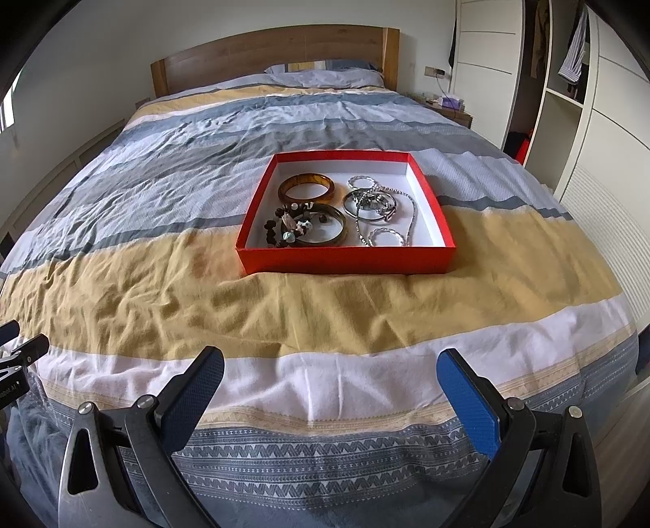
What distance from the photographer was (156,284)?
22.9cm

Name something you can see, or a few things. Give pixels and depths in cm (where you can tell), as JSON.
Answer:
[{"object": "bed", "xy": [284, 309], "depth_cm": 20.7}, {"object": "beaded bracelet", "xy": [284, 230]}]

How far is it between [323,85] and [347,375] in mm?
1575

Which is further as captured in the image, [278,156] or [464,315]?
[278,156]

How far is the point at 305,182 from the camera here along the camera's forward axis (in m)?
0.34

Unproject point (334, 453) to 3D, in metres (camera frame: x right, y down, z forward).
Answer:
(0.002, 0.103, 0.120)

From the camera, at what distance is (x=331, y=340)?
0.621 ft

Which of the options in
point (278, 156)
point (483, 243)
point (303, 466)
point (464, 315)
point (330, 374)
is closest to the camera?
point (303, 466)

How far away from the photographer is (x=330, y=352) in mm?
183

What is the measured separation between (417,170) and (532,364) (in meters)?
0.27

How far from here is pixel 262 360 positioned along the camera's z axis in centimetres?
18.1

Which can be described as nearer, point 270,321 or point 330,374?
point 330,374

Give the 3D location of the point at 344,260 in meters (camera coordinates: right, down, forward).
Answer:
(0.013, -0.014, 0.220)

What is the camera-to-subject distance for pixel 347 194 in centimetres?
31.6

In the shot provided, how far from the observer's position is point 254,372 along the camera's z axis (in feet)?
0.57

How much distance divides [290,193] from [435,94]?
1.98 metres

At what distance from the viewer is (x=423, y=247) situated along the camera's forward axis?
8.26 inches

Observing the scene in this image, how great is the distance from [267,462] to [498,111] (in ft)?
5.96
